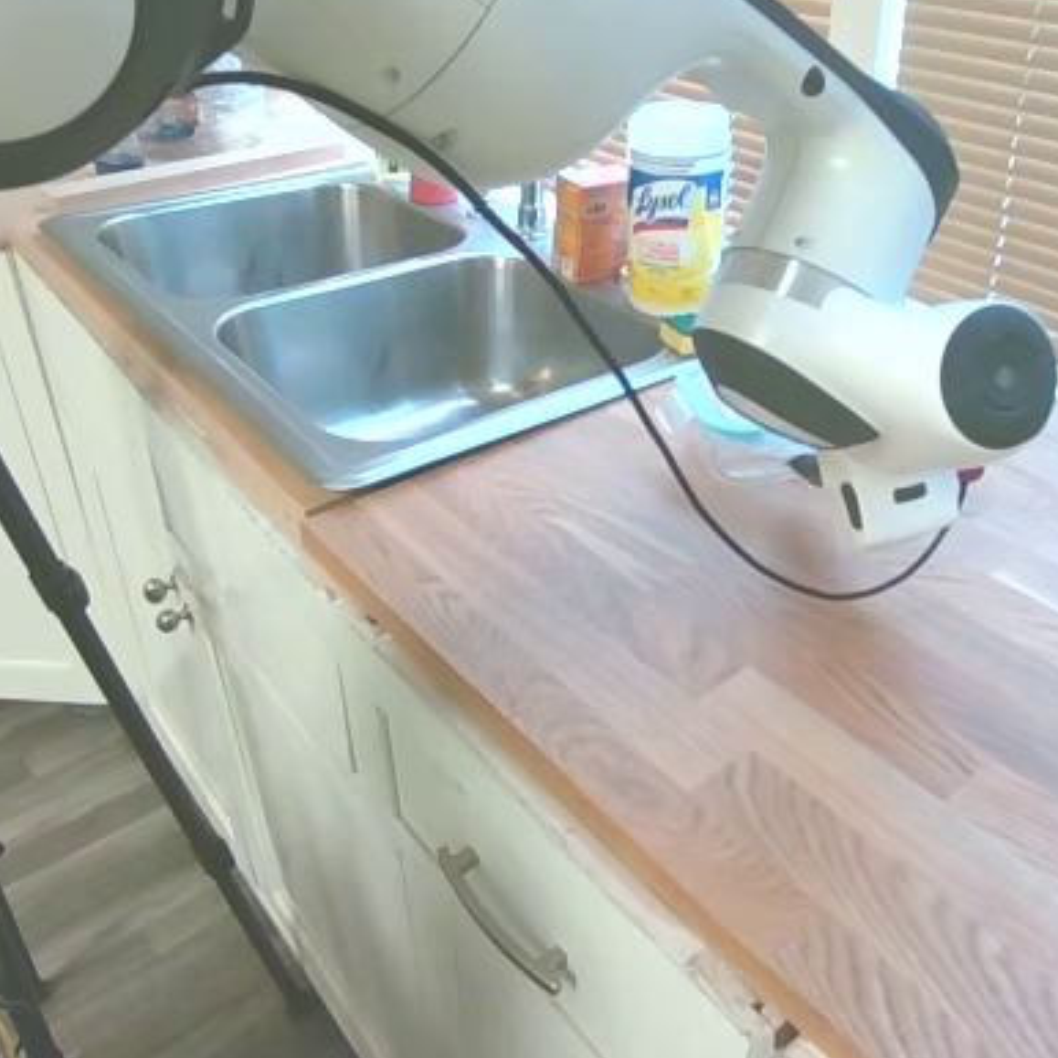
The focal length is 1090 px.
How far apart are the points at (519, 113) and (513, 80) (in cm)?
1.2
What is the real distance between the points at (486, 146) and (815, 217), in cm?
21.2
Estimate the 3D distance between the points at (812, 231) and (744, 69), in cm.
9.0
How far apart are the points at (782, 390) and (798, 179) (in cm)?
10.7
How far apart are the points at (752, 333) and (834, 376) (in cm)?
4.5
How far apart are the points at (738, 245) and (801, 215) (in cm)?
3.7
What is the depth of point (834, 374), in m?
0.528
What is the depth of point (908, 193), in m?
0.543
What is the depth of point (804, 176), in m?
0.544
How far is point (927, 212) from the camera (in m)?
0.556
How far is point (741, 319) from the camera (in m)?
0.535
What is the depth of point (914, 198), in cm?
54.6
